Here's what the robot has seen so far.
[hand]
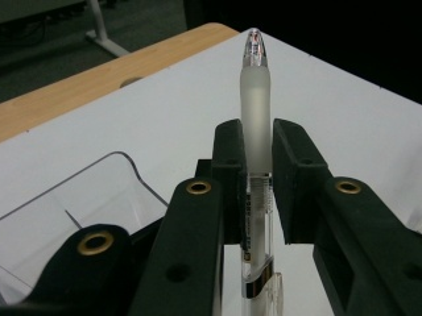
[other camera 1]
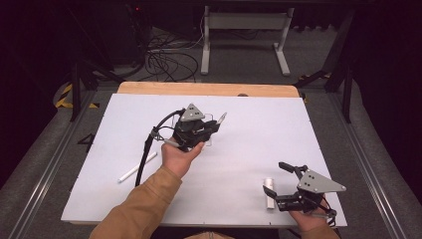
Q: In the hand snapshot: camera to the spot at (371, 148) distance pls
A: 32.6 cm.
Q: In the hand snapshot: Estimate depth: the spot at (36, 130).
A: 34.2 cm.
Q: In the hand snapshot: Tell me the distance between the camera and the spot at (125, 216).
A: 20.9 cm.
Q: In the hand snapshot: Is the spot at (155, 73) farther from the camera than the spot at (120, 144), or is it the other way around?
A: The spot at (155, 73).
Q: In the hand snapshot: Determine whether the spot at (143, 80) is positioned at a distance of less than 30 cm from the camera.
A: No.
